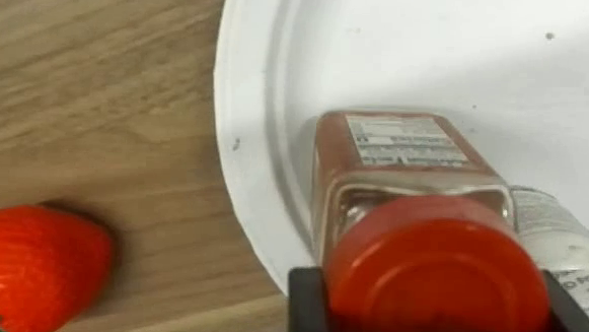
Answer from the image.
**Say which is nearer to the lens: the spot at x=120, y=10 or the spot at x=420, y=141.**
I'd say the spot at x=420, y=141.

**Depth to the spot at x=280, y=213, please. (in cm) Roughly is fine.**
I'd estimate 24 centimeters.

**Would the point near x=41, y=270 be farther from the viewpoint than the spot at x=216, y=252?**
no

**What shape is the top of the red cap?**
The top of the red cap is round.

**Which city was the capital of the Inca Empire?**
Cusco

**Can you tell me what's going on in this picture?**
A container with a red cap is seen from above, close to the dark jaws of a gripper, with a smaller white container next to it. They are on a round white surface like a plate or tray, which rests on wood-grain. A bright red object sits off to the left.

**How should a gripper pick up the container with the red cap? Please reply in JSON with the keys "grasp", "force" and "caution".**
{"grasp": "close the jaws on opposite sides of the body or around the cap", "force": "firm but moderate", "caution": "avoid knocking the smaller white container beside it"}

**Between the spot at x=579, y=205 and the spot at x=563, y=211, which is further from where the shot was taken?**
That would be the spot at x=579, y=205.

